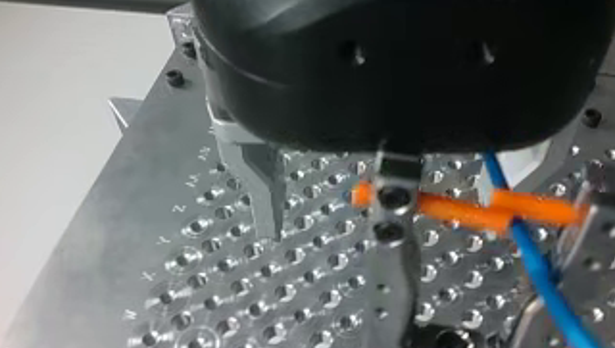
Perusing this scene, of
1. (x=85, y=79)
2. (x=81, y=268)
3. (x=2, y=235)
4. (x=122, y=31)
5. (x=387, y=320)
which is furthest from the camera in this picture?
(x=122, y=31)

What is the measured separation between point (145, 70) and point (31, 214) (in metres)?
0.475

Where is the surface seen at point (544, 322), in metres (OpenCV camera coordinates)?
(0.035, 0.022, 0.084)

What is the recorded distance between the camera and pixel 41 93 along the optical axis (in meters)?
1.500

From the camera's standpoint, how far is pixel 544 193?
0.284 m

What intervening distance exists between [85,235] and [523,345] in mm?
240

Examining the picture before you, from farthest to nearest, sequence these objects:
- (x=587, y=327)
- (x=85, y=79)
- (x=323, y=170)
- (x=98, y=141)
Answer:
(x=85, y=79) → (x=98, y=141) → (x=323, y=170) → (x=587, y=327)

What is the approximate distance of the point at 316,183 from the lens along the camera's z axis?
0.977ft

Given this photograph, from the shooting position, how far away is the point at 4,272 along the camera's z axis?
3.802 feet

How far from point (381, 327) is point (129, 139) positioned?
26.3 centimetres

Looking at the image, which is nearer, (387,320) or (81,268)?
(387,320)

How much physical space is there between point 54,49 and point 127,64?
22.4 cm

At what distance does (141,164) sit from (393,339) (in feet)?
0.802

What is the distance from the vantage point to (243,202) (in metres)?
0.292

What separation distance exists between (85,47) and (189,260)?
58.79 inches

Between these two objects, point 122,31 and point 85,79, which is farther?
point 122,31

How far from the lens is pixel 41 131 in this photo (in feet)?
4.619

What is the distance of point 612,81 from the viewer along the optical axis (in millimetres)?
339

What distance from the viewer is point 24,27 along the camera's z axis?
5.552 feet

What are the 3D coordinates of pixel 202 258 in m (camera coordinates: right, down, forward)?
(-0.048, 0.039, 0.270)

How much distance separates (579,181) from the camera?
0.944 feet

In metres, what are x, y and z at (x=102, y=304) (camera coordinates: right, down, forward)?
(-0.088, 0.057, 0.257)

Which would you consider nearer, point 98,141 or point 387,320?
point 387,320
